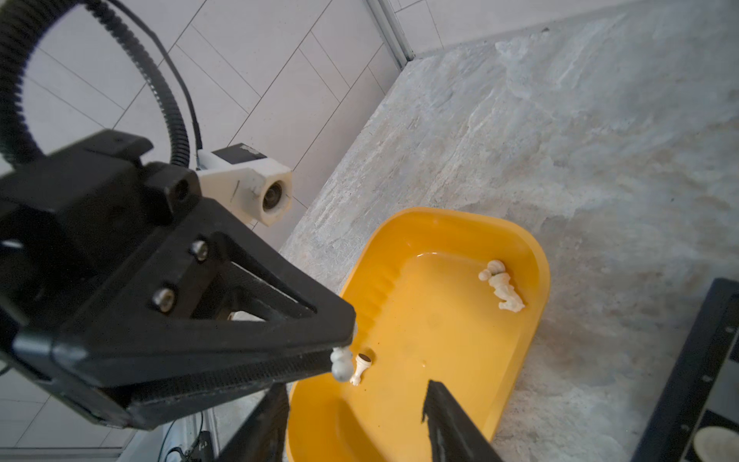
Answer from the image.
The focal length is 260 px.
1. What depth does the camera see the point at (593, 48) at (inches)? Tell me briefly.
Somewhere near 12.7 in.
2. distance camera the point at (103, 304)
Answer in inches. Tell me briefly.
Around 2.6 in.
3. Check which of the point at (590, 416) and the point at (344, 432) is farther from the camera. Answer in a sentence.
The point at (344, 432), it's more distant.
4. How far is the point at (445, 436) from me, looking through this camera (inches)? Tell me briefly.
Roughly 2.7 in from the viewpoint.
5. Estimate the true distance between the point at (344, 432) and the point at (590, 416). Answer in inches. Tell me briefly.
About 8.1 in apart.
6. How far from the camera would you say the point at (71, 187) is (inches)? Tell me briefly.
About 2.7 in from the camera.
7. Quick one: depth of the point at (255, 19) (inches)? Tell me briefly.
About 18.1 in from the camera.
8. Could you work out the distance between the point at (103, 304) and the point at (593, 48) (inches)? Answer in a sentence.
That's roughly 18.2 in.
